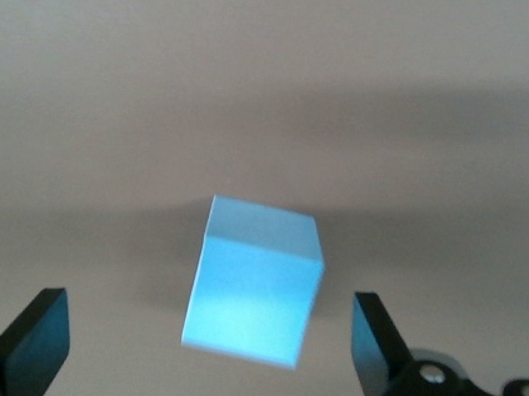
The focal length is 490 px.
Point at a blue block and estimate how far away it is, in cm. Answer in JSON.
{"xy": [261, 262], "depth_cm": 23.3}
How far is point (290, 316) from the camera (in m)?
0.238
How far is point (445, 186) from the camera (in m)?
0.285
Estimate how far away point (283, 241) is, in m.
0.245
